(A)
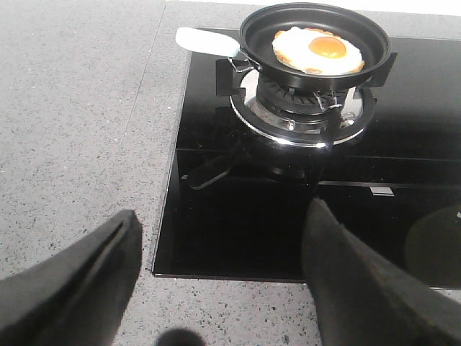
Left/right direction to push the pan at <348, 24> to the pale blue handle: left.
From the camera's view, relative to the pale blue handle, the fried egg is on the right.
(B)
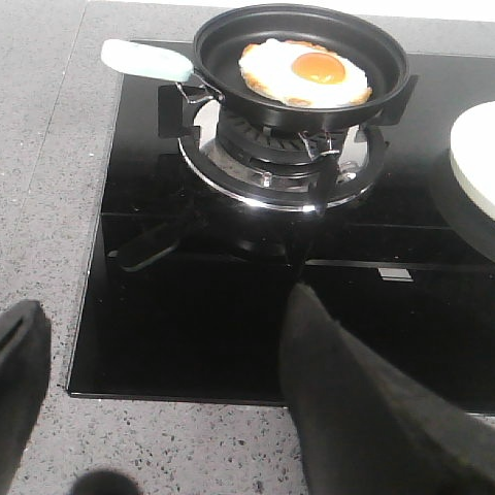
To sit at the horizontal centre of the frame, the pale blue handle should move right.
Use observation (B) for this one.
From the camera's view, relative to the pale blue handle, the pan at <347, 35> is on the right.
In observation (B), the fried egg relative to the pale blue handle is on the right.
